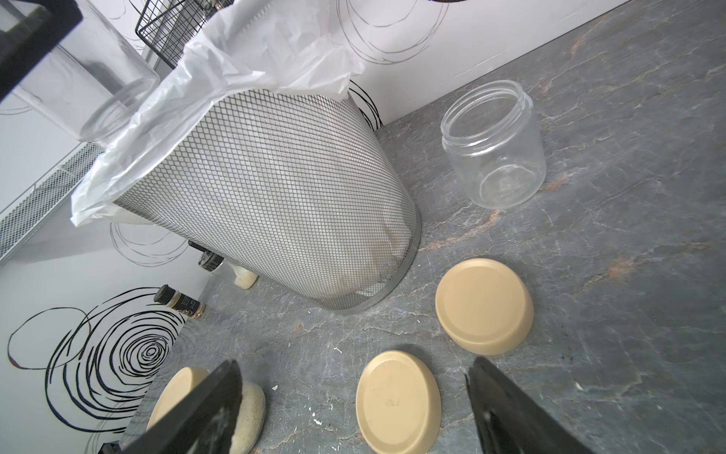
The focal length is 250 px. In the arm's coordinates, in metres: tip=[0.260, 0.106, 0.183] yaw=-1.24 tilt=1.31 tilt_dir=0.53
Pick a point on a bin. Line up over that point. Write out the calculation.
Bin: at (275, 188)
Where the gripper would land: (493, 438)
Offset right in the picture ≈ -0.072 m
Offset up in the picture ≈ 0.140 m
Picture right, in the arm's axes = (cos(yaw), sin(yaw)) = (cos(-1.24), sin(-1.24)) = (0.325, -0.946)
Picture up, in the arm's axes = (-sin(yaw), cos(yaw)) = (0.946, 0.325)
Move = offset right · picture right + offset up · picture up = -0.072 · (0.325, -0.946) + 0.140 · (0.946, 0.325) = (0.109, 0.114) m
New position = tip + move = (0.260, 0.106) + (0.109, 0.114) = (0.369, 0.220) m
Length of the move = √(0.109² + 0.114²) = 0.158 m
Lined up already (within 0.02 m)? 0.158 ≥ 0.02, so no
